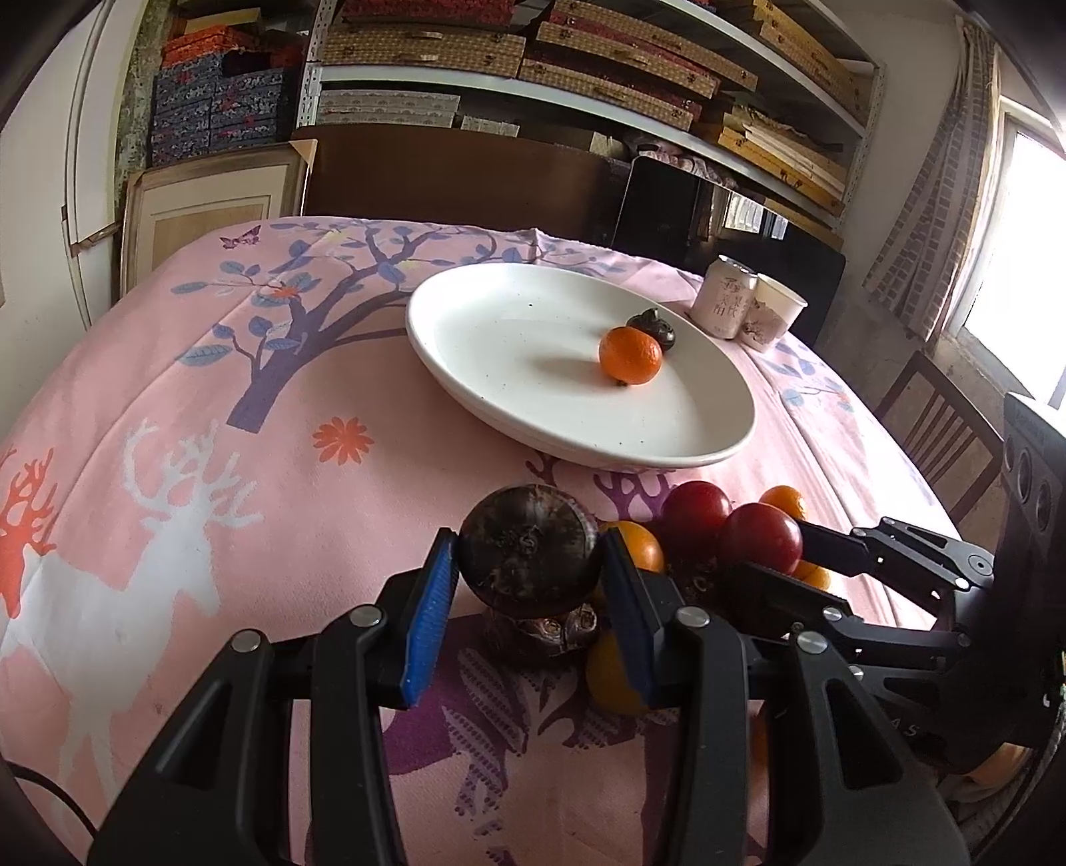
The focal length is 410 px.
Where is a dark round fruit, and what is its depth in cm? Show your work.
Position in the image: (527, 542)
Edge pixels: (458, 554), (595, 549)
Span in the image = sqrt((595 - 458)^2 + (554 - 549)^2) = 137 px
Actual span: about 3.9 cm
Distance = focal length * actual span / span in the image = 410 * 3.9 / 137 = 11.7 cm
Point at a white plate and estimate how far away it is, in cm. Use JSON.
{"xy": [508, 338], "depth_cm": 30.5}
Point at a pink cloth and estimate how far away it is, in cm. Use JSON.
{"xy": [246, 446], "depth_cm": 17.6}
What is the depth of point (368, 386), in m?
0.233
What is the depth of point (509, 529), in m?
0.113
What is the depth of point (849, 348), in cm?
121.2
